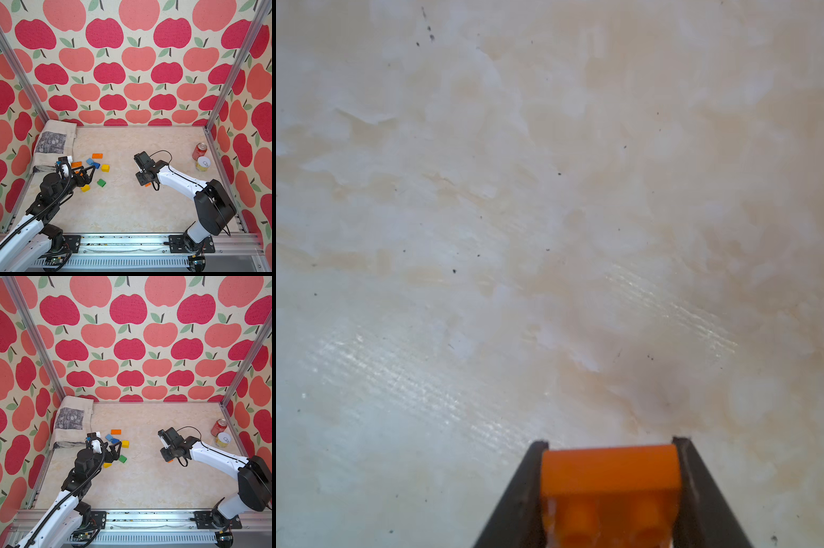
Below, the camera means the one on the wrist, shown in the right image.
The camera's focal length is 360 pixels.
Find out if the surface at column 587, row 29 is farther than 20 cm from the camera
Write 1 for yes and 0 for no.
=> 0
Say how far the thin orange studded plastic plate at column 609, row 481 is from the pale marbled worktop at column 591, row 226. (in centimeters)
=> The straight-line distance between the thin orange studded plastic plate at column 609, row 481 and the pale marbled worktop at column 591, row 226 is 12 cm.
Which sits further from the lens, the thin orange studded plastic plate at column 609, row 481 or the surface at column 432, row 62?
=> Measured from the camera, the farther of the surface at column 432, row 62 and the thin orange studded plastic plate at column 609, row 481 is the surface at column 432, row 62.
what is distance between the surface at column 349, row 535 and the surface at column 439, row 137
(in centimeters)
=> distance from the surface at column 349, row 535 to the surface at column 439, row 137 is roughly 17 cm
